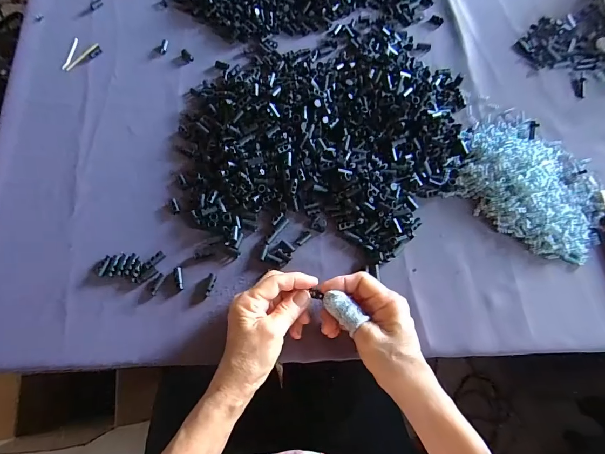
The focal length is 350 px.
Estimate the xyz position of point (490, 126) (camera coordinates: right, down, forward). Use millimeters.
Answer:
(230, -124, 466)

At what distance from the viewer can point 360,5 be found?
52.7cm

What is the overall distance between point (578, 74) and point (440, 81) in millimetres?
192

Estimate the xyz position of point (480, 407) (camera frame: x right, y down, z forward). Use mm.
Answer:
(422, 437, 871)

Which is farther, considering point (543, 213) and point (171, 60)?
point (171, 60)

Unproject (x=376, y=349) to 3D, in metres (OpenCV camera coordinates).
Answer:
(0.060, 0.103, 0.296)

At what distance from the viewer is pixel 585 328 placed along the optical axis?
1.296 ft

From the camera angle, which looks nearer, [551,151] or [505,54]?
[551,151]

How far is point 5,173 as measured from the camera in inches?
15.58

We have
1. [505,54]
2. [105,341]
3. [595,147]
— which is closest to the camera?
[105,341]

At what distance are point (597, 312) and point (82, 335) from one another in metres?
0.545

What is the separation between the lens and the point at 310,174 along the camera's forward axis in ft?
1.333

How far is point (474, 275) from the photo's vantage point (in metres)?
0.403

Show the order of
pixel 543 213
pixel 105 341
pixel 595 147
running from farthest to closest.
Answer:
1. pixel 595 147
2. pixel 543 213
3. pixel 105 341

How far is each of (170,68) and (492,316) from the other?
501 millimetres

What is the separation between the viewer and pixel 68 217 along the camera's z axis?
1.267 ft

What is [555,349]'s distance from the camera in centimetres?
37.8

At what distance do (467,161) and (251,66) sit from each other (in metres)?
0.300

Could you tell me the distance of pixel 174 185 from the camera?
408 mm

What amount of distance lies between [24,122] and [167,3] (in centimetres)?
27.0

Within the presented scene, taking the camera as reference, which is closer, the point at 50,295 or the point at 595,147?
the point at 50,295

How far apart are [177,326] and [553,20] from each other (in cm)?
64.6

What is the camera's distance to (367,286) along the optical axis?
32.3 centimetres
